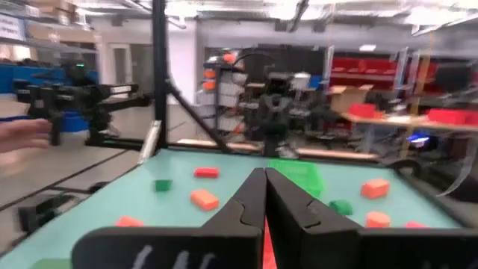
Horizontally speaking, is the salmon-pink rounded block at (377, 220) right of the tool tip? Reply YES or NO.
YES
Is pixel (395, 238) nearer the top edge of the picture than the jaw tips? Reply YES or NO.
NO
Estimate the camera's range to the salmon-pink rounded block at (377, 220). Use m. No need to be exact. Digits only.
0.35
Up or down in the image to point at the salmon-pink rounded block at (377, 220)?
down
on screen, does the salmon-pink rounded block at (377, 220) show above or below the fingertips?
below
